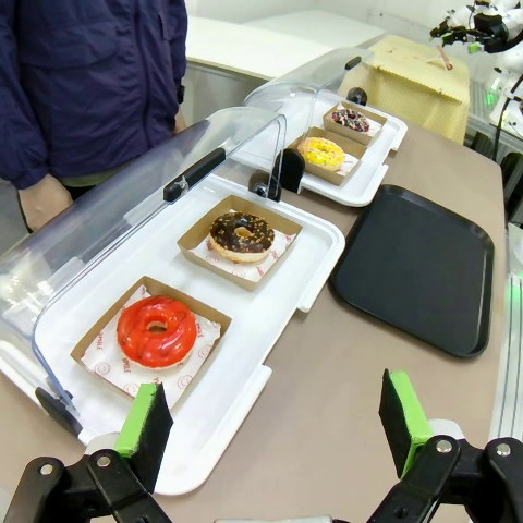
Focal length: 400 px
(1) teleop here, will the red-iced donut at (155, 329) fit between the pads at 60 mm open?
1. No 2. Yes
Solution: 1. No
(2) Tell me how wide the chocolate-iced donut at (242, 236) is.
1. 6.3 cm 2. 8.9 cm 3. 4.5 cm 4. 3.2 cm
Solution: 2. 8.9 cm
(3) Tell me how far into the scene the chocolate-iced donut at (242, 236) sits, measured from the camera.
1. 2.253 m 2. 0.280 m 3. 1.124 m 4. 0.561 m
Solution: 4. 0.561 m
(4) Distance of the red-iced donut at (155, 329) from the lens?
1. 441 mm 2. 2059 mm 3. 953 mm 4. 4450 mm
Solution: 1. 441 mm
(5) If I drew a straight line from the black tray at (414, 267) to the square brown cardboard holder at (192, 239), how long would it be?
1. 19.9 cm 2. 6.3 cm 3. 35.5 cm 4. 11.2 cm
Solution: 3. 35.5 cm
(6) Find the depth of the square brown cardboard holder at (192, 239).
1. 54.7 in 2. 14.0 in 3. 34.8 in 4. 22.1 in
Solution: 4. 22.1 in
